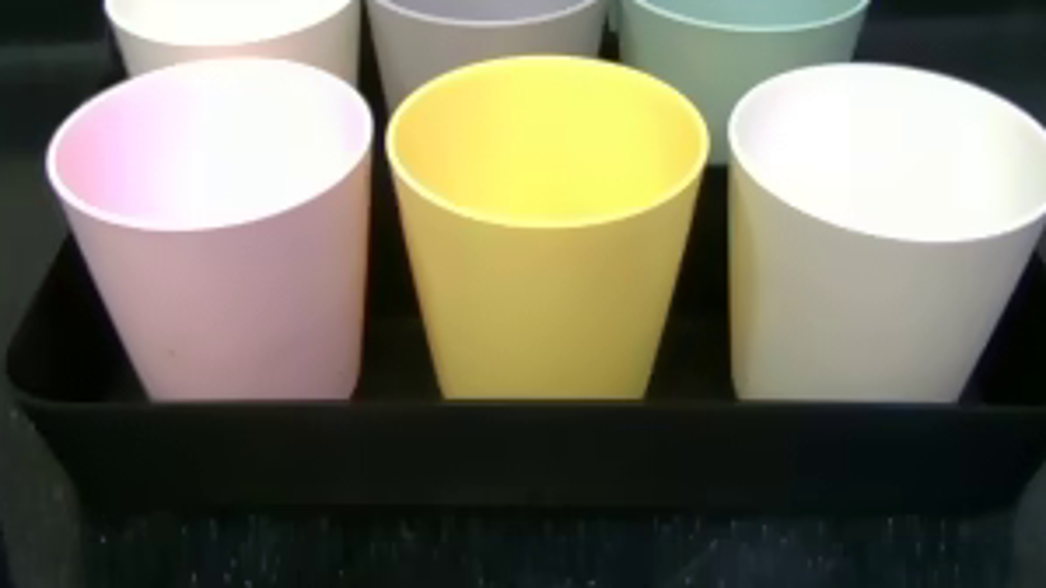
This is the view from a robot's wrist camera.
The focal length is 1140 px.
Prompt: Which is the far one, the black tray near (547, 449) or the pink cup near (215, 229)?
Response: The black tray.

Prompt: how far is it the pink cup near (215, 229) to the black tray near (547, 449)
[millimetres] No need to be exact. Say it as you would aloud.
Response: Ninety-seven millimetres.

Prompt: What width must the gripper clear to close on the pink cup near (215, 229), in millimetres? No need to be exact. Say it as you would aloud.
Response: Sixty-six millimetres.

